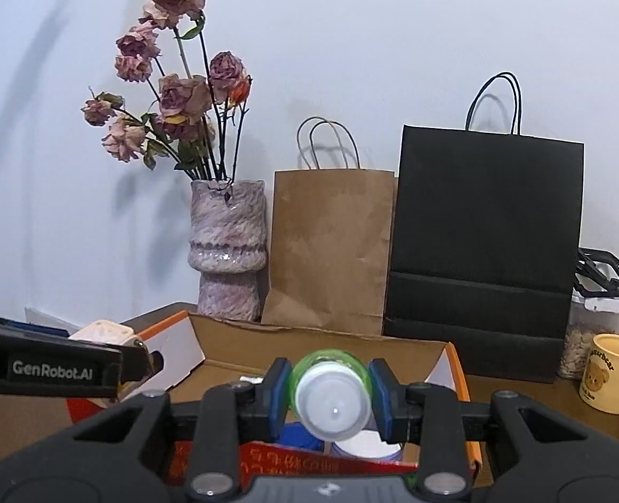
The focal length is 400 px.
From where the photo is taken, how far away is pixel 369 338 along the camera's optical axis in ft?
1.447

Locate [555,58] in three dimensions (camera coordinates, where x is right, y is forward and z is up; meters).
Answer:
(0.395, 0.501, 0.324)

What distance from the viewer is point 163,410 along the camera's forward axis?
0.272ft

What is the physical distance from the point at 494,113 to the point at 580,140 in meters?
0.151

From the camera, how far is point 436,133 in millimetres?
499

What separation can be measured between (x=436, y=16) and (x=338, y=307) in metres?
0.519

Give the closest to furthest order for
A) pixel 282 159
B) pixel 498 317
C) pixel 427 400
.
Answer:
pixel 427 400 < pixel 498 317 < pixel 282 159

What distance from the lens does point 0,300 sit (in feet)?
3.965

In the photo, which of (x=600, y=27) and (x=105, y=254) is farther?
(x=105, y=254)

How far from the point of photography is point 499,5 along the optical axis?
0.520 m

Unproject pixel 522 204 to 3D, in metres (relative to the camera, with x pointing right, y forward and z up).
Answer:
(0.274, 0.457, 0.065)

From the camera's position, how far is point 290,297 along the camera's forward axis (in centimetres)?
65.0

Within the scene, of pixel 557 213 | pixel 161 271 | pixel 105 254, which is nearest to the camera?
pixel 557 213

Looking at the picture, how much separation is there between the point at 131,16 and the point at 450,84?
0.791 m

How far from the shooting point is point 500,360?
479mm

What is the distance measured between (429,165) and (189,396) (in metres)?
0.416

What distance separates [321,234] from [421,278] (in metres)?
0.178

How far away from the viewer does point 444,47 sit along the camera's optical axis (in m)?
0.568

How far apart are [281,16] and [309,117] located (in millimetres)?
242

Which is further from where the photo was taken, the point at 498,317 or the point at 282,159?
the point at 282,159

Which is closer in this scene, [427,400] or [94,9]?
[427,400]

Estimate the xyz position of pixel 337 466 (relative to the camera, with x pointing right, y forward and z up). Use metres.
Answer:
(0.016, 0.220, -0.133)

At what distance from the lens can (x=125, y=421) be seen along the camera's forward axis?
7.7 centimetres
